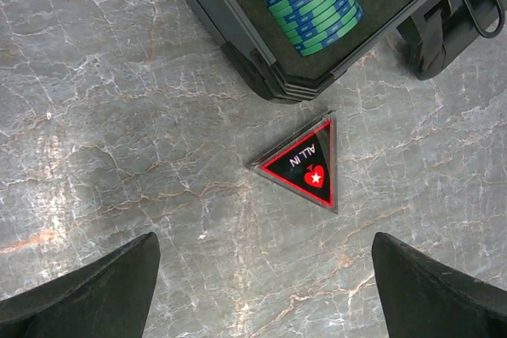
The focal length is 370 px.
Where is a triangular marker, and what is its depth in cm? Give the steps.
Location: (297, 165)
Edges: (291, 191), (333, 112)
Span in pixels = sqrt((333 - 291)^2 + (191 - 112)^2) = 89 px
Actual span: about 5.9 cm
Distance from the camera = focal length * actual span / span in pixels = 370 * 5.9 / 89 = 24.5 cm
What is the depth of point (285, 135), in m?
0.240
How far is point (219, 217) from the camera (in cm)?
23.2
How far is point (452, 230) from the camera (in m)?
0.305
